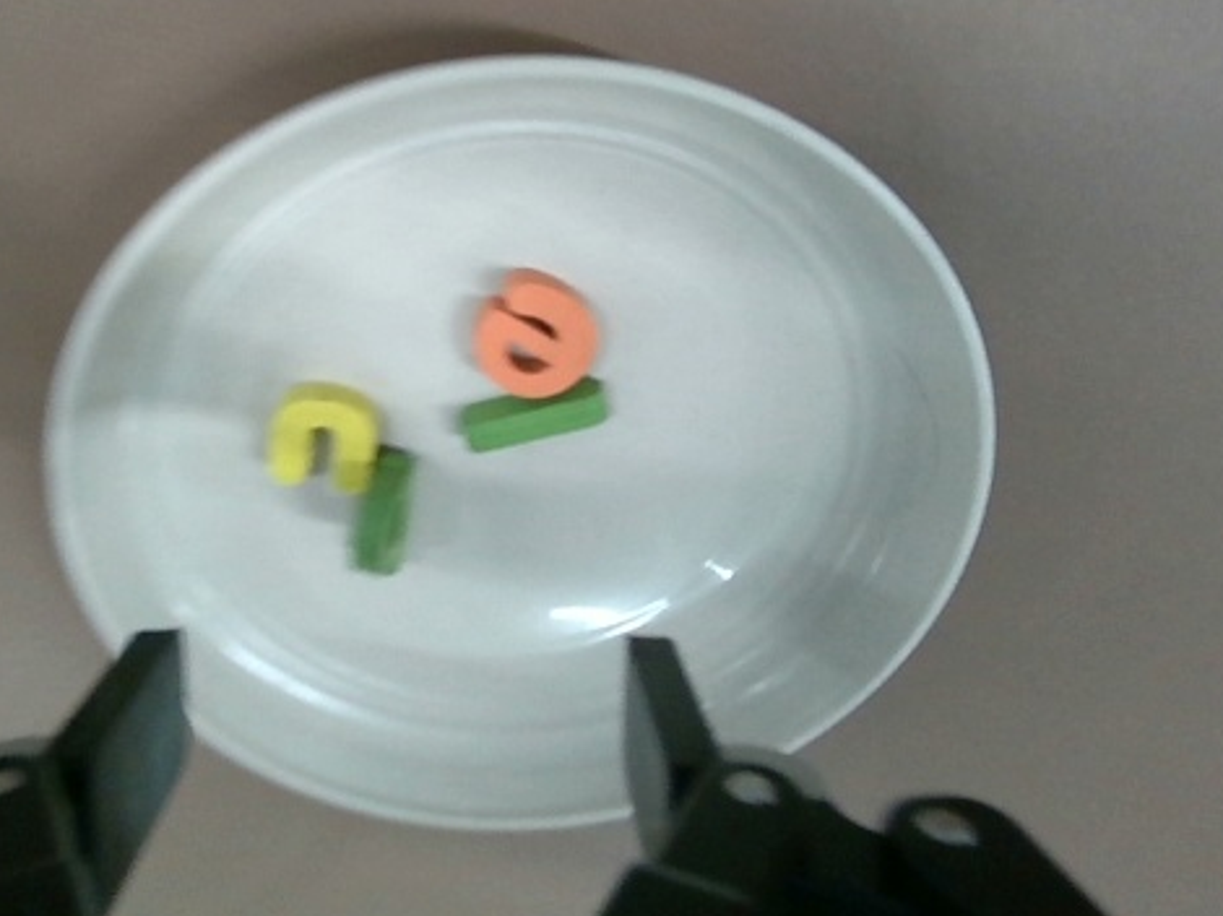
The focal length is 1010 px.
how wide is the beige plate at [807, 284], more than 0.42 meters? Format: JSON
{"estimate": false}

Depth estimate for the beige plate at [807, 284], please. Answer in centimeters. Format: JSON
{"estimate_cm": 21.2}

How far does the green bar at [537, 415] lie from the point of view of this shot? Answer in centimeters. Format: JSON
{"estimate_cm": 22.3}

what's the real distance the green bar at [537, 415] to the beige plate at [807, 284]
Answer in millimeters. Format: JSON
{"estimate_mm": 64}

